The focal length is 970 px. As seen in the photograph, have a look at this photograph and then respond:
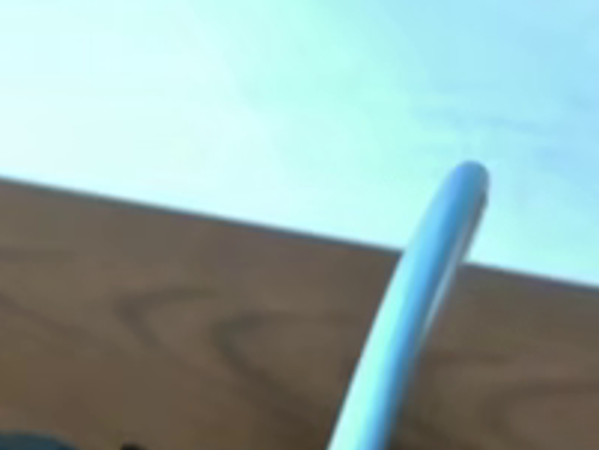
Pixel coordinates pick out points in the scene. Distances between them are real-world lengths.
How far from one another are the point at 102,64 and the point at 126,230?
169mm

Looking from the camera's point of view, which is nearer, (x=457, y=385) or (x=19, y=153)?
(x=457, y=385)

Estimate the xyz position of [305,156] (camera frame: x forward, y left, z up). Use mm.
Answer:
(687, -2, 46)

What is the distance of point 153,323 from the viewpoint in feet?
2.44

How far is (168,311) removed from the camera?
0.74 m

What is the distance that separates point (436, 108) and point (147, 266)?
0.955 ft

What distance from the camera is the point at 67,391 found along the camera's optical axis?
2.361 ft

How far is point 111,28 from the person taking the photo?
0.66 meters

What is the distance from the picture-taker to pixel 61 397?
716mm

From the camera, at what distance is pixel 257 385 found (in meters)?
0.68

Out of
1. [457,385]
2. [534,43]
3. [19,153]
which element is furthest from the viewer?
[19,153]

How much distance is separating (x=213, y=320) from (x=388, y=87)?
231 mm

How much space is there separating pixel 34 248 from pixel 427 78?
405 millimetres

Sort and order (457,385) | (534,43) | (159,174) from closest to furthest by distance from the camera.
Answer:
(534,43) → (457,385) → (159,174)

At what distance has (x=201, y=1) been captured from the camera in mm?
609

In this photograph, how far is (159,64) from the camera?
26.44 inches

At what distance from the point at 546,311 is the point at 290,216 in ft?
0.66

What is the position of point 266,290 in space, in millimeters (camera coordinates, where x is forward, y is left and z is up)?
(735, 27, -50)

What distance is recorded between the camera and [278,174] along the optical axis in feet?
2.35

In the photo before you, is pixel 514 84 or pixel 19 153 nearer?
pixel 514 84

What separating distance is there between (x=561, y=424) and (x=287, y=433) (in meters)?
0.17

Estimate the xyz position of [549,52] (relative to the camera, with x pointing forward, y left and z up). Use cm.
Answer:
(53.8, -12.7, 8.8)
